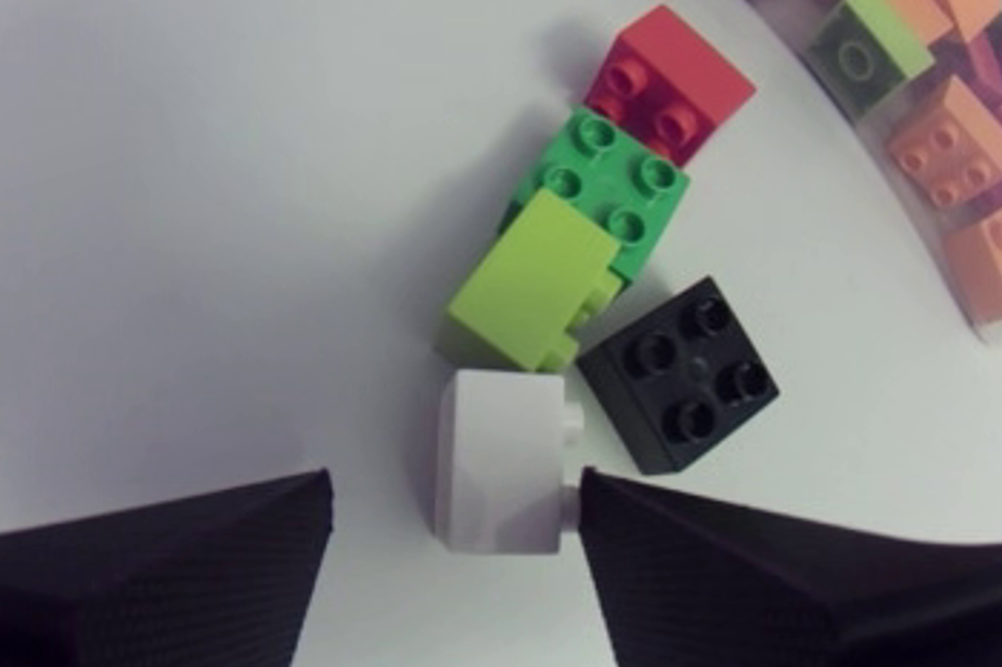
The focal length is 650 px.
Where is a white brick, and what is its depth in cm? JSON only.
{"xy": [505, 456], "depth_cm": 11.3}
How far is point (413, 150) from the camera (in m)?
0.156
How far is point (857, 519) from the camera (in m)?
0.145
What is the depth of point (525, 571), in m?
0.134
